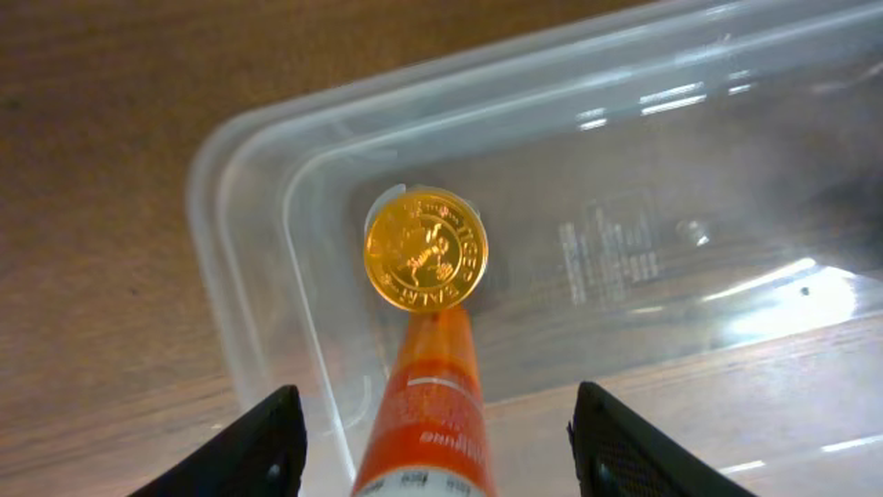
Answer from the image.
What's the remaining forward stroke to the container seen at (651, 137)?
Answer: 12.4 cm
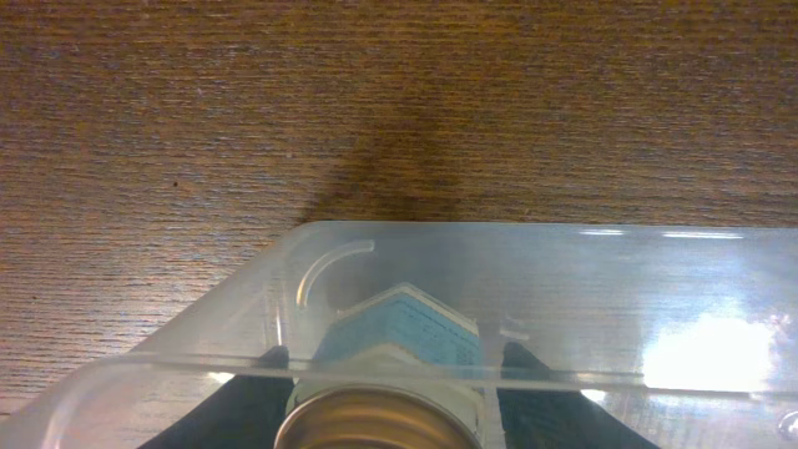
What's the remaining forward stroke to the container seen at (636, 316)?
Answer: 1.8 cm
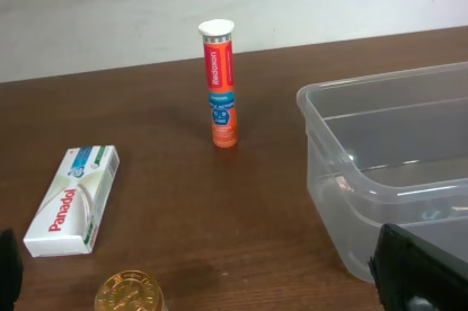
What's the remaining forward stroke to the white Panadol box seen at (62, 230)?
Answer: 15.3 cm
